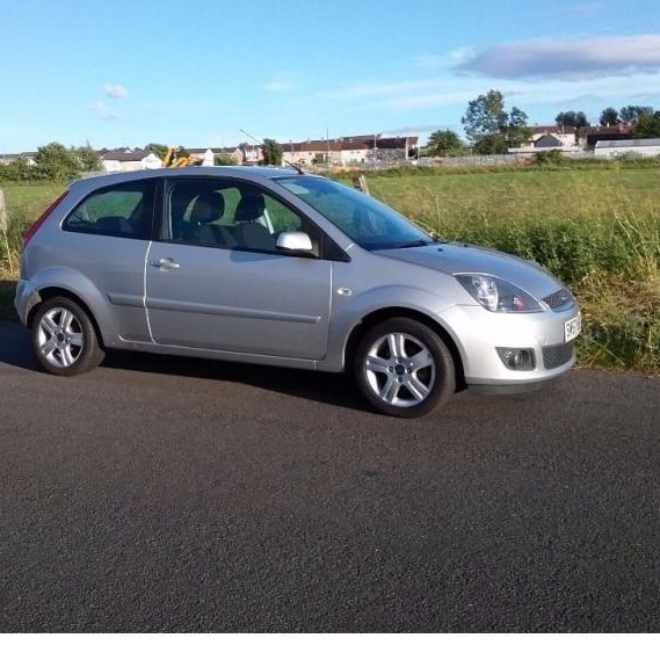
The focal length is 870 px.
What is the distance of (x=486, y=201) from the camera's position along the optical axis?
10963 mm

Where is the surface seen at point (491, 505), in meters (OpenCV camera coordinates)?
(0.77, 0.84, 4.29)

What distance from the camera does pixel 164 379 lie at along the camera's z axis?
264 inches

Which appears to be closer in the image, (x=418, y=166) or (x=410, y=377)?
(x=410, y=377)

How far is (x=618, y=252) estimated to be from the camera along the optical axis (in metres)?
8.83

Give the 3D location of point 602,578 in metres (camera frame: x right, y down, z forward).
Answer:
(1.07, 0.98, 3.55)

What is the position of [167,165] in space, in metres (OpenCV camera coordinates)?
(-1.38, -1.40, 7.25)

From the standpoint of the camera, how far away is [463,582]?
3.50 metres

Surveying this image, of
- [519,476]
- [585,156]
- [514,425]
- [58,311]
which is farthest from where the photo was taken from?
[585,156]

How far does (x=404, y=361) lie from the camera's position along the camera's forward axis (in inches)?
221

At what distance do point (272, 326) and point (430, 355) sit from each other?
1144 mm

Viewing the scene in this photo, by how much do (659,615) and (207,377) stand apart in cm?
417

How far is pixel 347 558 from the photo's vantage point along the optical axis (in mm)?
3710

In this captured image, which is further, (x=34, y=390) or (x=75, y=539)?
(x=34, y=390)

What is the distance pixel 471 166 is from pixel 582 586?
1298 inches

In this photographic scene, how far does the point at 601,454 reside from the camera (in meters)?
5.02

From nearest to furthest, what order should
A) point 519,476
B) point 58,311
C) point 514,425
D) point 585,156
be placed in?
1. point 519,476
2. point 514,425
3. point 58,311
4. point 585,156

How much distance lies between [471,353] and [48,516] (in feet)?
8.87

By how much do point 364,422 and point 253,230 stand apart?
1.64 metres

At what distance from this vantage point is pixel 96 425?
5573 millimetres

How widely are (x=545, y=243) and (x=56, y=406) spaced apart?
5.48 meters

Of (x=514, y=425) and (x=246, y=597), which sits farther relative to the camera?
(x=514, y=425)

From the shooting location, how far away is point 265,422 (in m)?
5.62
